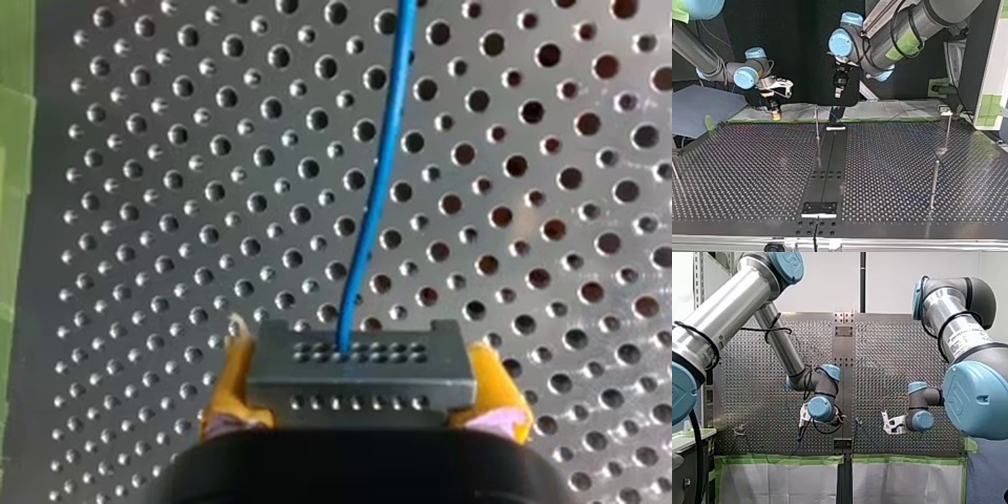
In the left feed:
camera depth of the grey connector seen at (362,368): 0.113 metres
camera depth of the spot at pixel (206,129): 0.271 metres
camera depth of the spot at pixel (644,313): 0.240 metres
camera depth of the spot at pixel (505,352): 0.257 metres
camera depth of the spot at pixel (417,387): 0.110 metres
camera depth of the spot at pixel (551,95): 0.229 metres
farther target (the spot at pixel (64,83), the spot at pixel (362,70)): the spot at pixel (64,83)
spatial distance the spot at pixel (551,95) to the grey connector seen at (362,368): 0.158 metres
